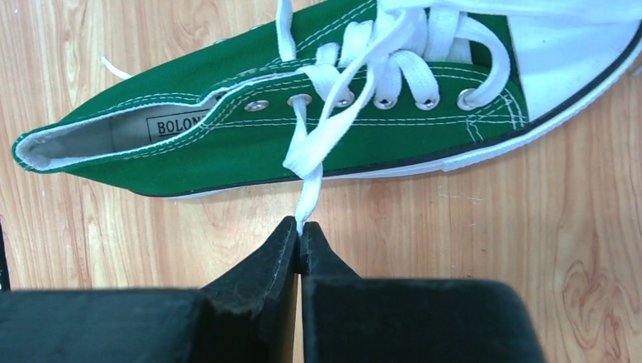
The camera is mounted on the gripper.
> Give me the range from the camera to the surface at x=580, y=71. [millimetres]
About 140 millimetres.
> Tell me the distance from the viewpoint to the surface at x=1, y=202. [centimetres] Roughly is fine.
Roughly 24 centimetres.
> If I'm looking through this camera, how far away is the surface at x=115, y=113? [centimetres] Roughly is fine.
15 centimetres, roughly.
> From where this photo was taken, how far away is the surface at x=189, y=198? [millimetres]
Roughly 217 millimetres from the viewpoint.
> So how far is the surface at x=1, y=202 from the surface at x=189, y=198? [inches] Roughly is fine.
~6 inches
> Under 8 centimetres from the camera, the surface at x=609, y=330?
nope
